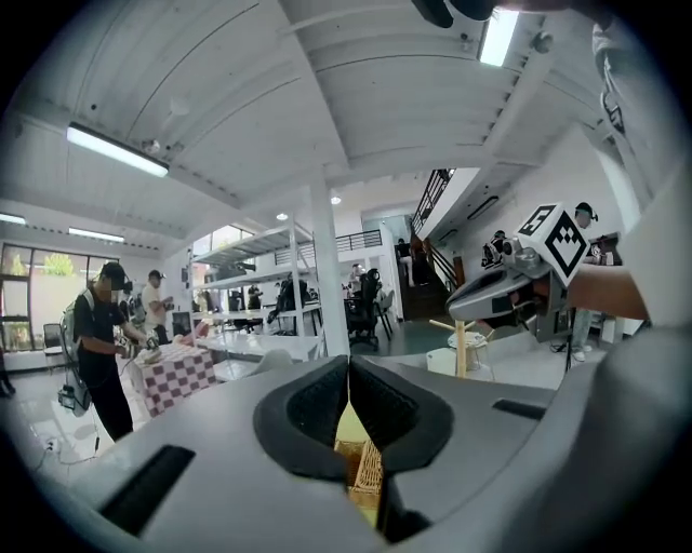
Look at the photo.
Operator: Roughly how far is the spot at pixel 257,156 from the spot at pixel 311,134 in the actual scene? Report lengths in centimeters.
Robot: 72.7 centimeters
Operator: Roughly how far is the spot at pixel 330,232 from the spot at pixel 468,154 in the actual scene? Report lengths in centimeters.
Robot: 222.4 centimeters
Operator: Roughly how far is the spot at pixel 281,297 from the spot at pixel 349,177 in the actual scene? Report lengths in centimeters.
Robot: 176.7 centimeters
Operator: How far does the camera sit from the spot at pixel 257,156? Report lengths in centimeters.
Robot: 160.1 centimeters
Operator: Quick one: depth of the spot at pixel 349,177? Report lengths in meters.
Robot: 2.023 meters
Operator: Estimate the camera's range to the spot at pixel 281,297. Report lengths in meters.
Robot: 1.432 meters
